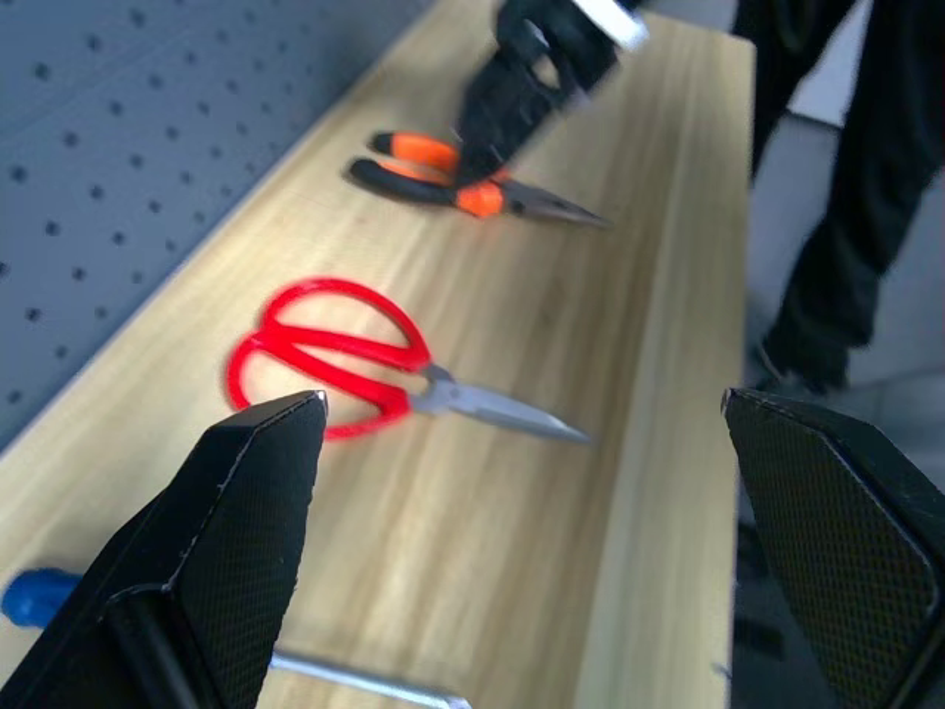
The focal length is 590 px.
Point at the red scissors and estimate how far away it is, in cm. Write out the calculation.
Location: (281, 340)
Opposite edges: (255, 332), (586, 442)
Span in the image = sqrt((586 - 255)^2 + (442 - 332)^2) = 349 px
Physical span: about 15.9 cm
Distance from the camera = focal length * physical span / span in the image = 590 * 15.9 / 349 = 26.9 cm
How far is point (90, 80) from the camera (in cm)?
22.7
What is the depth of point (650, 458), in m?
0.252
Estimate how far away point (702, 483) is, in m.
0.248
